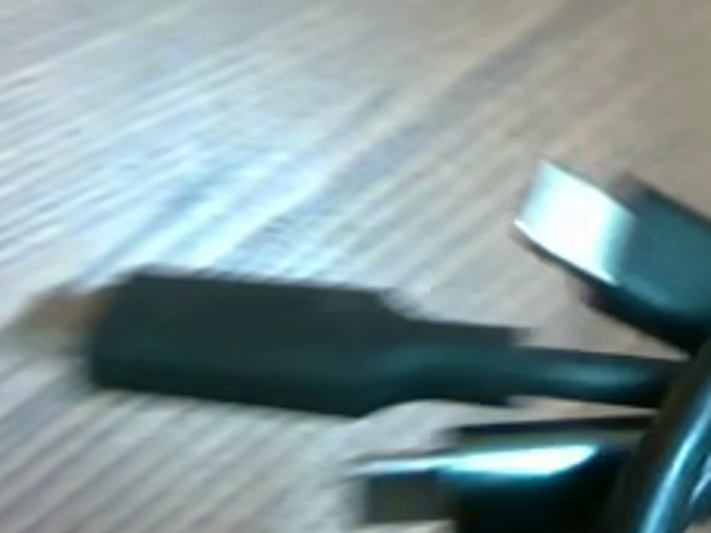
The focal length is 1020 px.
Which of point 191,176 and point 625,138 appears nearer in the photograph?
point 191,176

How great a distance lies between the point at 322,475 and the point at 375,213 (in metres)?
0.088

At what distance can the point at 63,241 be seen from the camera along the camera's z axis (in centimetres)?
33.9

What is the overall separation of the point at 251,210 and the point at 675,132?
0.535ft

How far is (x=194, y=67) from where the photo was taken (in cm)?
35.5

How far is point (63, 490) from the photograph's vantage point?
1.073 ft

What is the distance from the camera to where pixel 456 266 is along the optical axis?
35.7cm

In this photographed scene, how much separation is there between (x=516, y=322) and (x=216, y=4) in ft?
0.493

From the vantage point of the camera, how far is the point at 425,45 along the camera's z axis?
0.369 metres

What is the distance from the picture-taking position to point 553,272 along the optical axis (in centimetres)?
36.3

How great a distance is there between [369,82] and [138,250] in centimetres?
9.6

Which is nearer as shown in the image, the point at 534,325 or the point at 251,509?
the point at 251,509

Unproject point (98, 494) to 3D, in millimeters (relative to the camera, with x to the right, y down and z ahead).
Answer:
(-73, 67, 328)

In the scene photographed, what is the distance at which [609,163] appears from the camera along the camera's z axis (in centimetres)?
37.3

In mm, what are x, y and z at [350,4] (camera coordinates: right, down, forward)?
(-1, -94, 367)

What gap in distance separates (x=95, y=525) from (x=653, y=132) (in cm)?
23.3

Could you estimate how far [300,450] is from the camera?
1.111 ft

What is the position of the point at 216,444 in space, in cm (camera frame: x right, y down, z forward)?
(-4.1, 5.5, 33.5)

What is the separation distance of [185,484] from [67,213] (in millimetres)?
91

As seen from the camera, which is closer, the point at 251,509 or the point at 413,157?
the point at 251,509

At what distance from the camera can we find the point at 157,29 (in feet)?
1.164
